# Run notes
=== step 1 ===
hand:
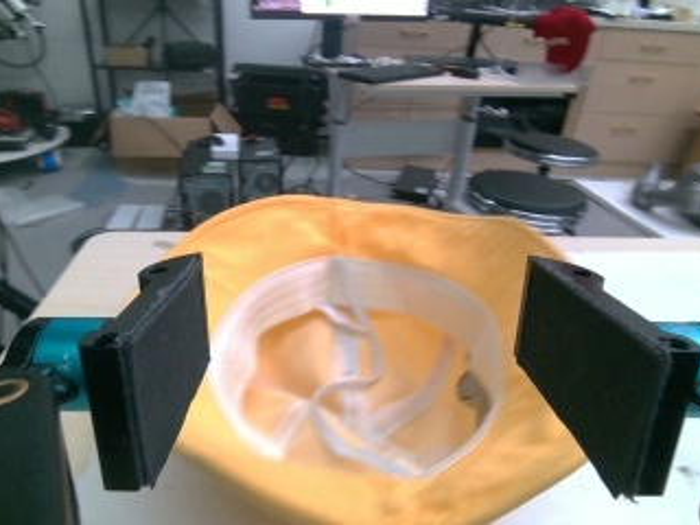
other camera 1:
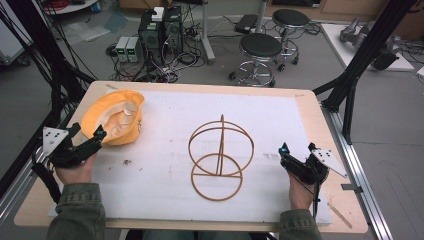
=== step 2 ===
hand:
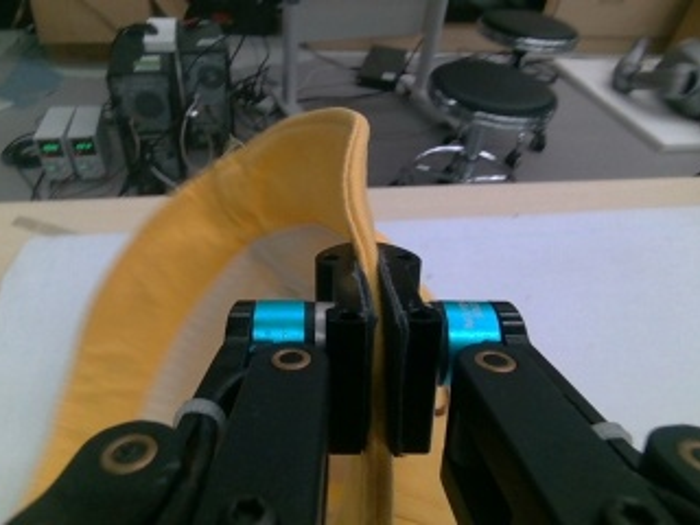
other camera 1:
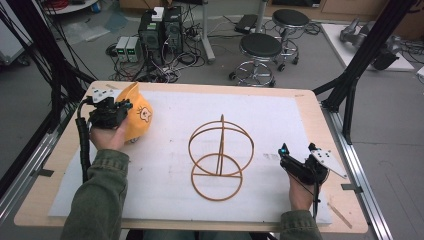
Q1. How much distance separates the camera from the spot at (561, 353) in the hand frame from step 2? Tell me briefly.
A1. I'd estimate 31cm.

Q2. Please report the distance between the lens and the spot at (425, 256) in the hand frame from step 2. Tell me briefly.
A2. It's 37cm away.

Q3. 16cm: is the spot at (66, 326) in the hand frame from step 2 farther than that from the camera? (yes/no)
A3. yes

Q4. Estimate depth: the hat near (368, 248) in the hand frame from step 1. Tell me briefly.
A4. Looks like 31cm.

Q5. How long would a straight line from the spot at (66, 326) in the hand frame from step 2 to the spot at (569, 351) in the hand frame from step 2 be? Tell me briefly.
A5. Roughly 32cm in a straight line.

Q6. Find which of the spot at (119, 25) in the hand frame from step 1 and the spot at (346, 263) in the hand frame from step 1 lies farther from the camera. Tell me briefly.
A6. The more distant is the spot at (119, 25) in the hand frame from step 1.

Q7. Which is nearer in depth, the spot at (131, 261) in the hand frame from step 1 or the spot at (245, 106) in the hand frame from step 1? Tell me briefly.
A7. The spot at (131, 261) in the hand frame from step 1, it seems.

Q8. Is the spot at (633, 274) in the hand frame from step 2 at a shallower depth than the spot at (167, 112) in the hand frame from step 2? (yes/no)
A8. yes

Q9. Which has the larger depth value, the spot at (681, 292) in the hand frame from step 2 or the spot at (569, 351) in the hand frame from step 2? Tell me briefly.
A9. The spot at (681, 292) in the hand frame from step 2.

